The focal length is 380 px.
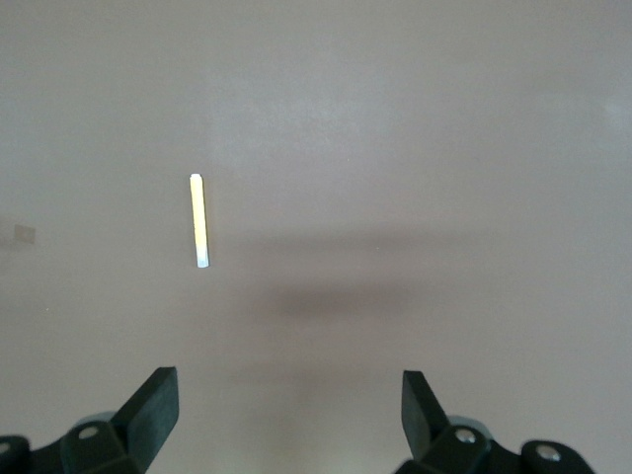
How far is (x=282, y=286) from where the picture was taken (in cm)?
56.3

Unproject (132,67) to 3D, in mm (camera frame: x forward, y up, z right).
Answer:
(510, 230, -250)

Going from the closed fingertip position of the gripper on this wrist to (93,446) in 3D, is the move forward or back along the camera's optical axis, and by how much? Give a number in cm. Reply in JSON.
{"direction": "back", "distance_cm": 6.4}

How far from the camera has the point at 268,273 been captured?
0.560 m

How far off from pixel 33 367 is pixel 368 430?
0.528 metres

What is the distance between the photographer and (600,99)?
52.1 cm

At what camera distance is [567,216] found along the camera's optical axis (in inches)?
21.57

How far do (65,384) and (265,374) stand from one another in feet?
1.013

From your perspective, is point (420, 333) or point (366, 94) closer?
point (366, 94)

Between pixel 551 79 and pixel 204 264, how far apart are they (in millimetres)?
547

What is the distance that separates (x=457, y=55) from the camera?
511mm

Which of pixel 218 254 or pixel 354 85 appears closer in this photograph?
pixel 354 85

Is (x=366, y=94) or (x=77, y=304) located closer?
(x=366, y=94)

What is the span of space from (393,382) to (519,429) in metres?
0.221

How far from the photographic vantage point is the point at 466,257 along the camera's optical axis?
21.93 inches

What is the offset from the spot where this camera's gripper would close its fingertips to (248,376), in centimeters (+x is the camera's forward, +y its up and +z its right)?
(42.2, -15.3, -9.7)

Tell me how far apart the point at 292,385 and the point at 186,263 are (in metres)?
0.247

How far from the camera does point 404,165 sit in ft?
1.755

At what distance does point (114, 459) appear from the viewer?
9.6cm

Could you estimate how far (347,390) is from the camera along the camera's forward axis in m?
0.592

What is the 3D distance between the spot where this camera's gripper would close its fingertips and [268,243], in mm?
397

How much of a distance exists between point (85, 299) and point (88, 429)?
1.755ft

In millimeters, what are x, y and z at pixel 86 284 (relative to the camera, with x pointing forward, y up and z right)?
(559, -68, -342)

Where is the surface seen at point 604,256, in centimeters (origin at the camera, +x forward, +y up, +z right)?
(55.8, -2.6, 42.2)

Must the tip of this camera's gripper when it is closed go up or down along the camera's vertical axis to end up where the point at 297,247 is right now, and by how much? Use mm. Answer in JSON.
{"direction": "up", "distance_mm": 47}
